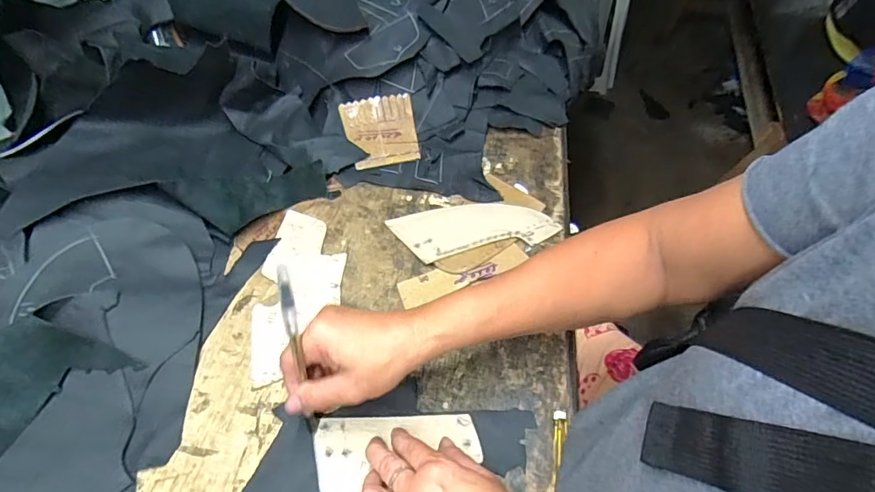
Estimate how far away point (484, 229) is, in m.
0.50
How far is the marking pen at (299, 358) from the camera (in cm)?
33.7
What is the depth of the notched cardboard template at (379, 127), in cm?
56.4
